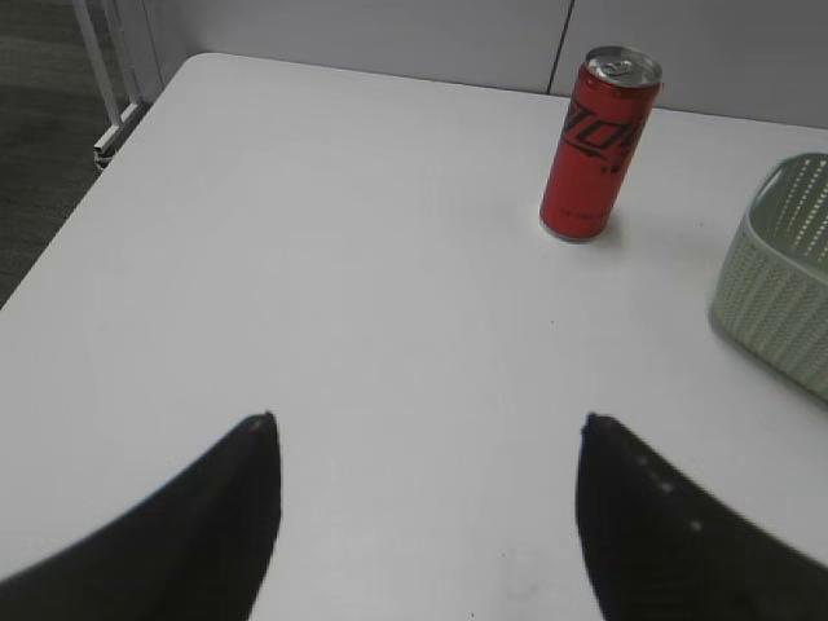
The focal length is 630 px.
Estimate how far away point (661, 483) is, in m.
0.091
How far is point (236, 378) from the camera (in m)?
0.417
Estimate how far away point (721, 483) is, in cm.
38.6
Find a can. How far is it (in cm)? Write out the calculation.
Location: (602, 144)
Edges: (557, 235), (631, 49)
Apparent size = √((631 − 557)² + (235 − 49)²) = 200 px
Physical size ≈ 14.9 cm
Distance from the camera = focal length × physical size / apparent size = 630 × 14.9 / 200 = 46.9 cm
